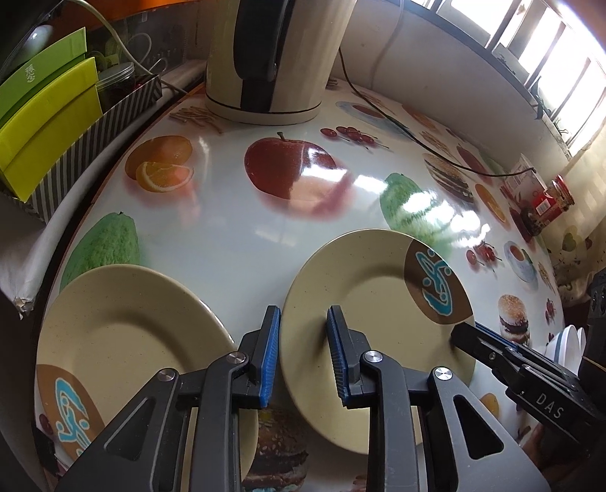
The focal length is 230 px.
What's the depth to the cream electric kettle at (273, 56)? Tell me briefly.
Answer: 11.6 centimeters, roughly.
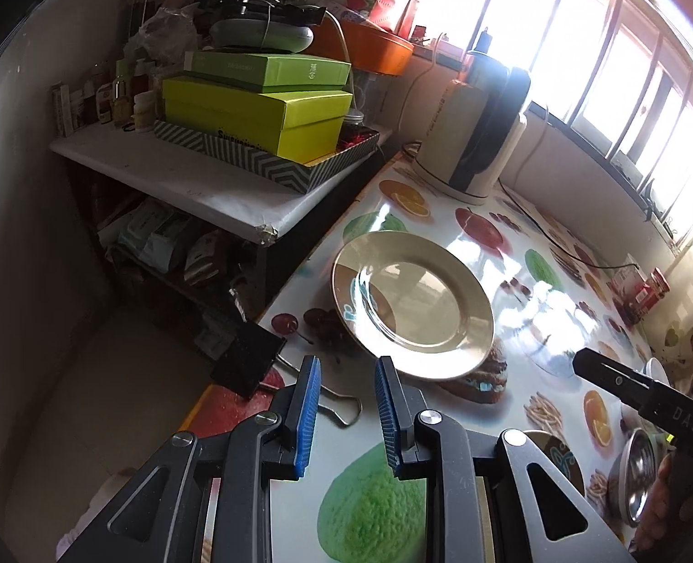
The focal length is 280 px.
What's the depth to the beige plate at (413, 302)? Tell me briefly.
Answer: 22.7 centimeters, roughly.
